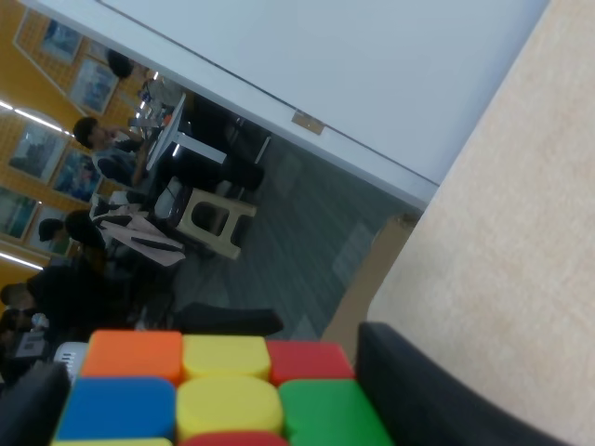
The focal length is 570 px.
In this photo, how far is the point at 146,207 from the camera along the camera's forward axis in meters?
3.322

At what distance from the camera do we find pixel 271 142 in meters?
3.597

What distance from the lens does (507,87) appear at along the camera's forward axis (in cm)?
66.9

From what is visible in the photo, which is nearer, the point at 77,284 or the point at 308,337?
the point at 308,337

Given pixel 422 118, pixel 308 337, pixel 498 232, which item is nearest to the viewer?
pixel 498 232

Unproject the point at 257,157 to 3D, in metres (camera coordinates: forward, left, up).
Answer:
(3.622, 0.287, 0.493)

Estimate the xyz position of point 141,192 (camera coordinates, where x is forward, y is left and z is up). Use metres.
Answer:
(3.360, 0.948, 0.248)

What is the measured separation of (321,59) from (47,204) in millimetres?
4083

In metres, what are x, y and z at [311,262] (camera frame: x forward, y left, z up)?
(2.407, -0.037, -0.117)

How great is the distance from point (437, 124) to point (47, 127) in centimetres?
402.7

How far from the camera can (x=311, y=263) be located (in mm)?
2403

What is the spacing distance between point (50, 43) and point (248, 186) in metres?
1.979

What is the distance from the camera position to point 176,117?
308.5 cm

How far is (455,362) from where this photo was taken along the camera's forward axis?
0.573 metres

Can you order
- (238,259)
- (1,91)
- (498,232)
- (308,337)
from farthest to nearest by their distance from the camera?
(1,91), (238,259), (308,337), (498,232)

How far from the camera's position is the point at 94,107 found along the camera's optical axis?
4287 millimetres

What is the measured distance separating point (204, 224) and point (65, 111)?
1794 mm

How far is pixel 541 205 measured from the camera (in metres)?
0.553

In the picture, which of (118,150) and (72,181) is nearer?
(118,150)

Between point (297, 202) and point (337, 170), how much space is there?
347mm

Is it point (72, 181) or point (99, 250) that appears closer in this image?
point (99, 250)

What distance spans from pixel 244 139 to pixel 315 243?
5.880 feet

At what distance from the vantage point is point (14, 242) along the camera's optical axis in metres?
4.265
